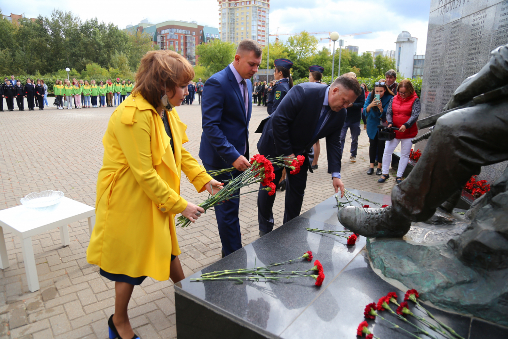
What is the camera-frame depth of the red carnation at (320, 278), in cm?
223.8
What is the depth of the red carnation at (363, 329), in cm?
179.9
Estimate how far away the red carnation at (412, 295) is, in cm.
206.1
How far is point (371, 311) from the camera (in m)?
1.95
